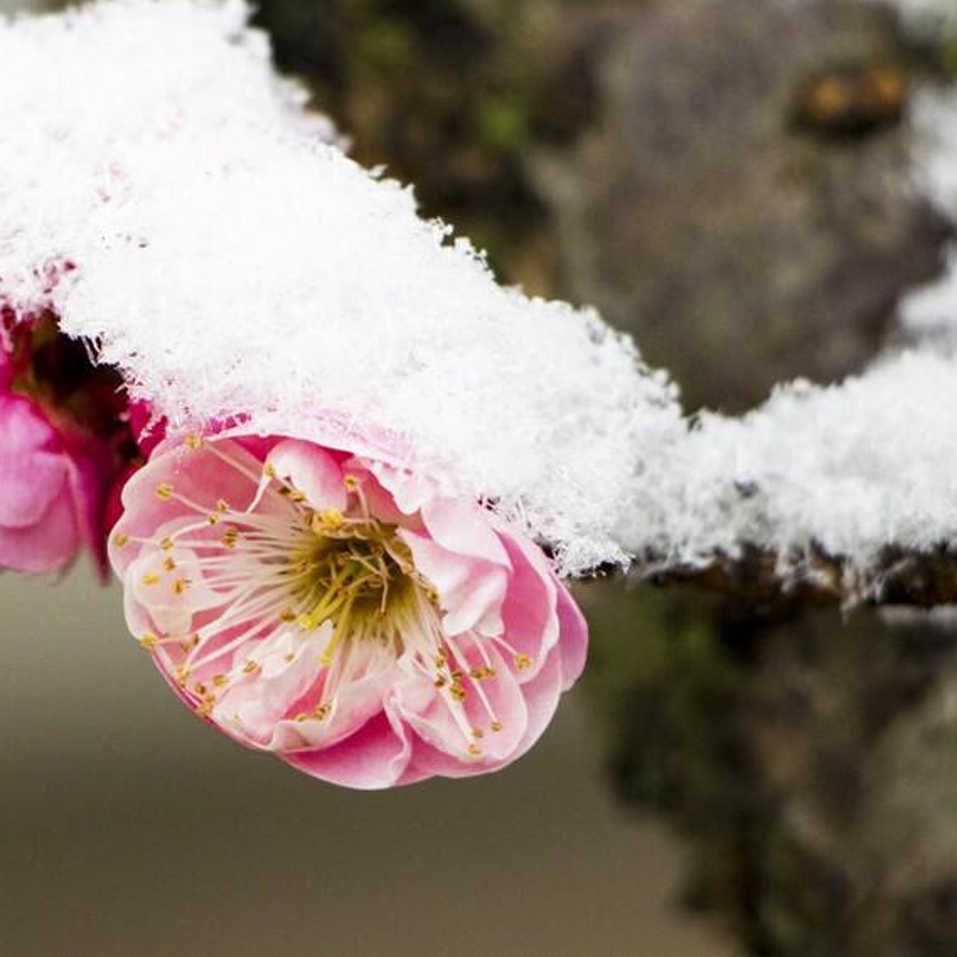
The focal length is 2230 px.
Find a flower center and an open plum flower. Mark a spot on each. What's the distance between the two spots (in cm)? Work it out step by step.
Flower center: at (351, 575), depth ≈ 11.6 cm
Open plum flower: at (341, 610), depth ≈ 11.5 cm
Difference across the image ≈ 0.2 cm
Depth difference = 11.6 − 11.5 = 0.1 cm
Distance = √(difference across the image² + depth difference²) = √(0.2² + 0.1²) = 0.2 cm
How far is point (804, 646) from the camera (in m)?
0.164
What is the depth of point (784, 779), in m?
0.164
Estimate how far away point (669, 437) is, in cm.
12.4
